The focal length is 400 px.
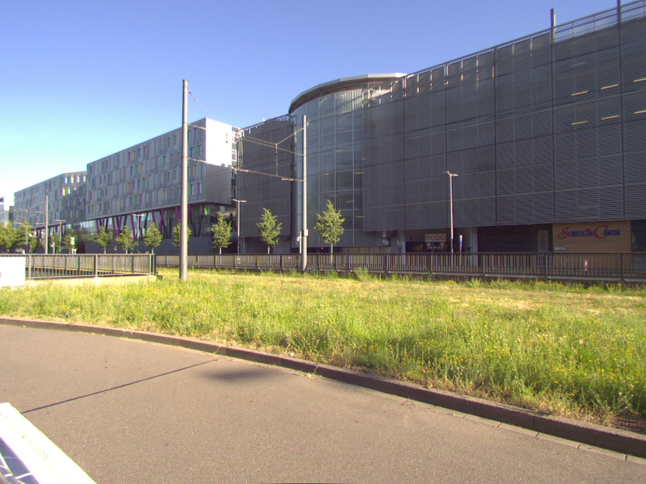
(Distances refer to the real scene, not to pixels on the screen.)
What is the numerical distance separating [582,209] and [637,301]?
3058 cm

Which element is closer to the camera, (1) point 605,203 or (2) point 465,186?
(1) point 605,203

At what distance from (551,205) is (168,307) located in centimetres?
4023

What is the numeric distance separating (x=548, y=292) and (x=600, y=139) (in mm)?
30260

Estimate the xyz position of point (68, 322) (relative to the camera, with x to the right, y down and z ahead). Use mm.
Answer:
(-5314, 1621, 8232)

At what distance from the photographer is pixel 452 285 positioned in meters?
17.8

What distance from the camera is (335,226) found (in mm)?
44489

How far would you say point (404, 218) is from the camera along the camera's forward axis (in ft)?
167

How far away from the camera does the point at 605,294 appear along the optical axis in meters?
14.3

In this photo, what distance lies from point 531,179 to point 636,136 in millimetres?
8593

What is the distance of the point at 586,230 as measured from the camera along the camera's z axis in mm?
38531

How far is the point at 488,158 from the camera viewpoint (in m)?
43.8

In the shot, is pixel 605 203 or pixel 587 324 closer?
pixel 587 324

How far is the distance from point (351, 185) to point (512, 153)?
67.1ft

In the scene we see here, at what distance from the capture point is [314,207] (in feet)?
190

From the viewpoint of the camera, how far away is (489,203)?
43.6 meters

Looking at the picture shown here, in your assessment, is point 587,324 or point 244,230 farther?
point 244,230

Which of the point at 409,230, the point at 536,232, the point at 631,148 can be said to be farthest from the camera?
the point at 409,230

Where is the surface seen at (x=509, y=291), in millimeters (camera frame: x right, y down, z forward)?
(7129, 1836, 15684)

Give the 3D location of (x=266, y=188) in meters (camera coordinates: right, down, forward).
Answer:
(-9.50, -8.71, 67.11)

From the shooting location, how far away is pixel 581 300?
41.0 feet

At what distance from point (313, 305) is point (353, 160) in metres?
46.5

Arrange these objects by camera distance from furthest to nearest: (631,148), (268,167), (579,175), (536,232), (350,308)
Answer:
(268,167)
(536,232)
(579,175)
(631,148)
(350,308)
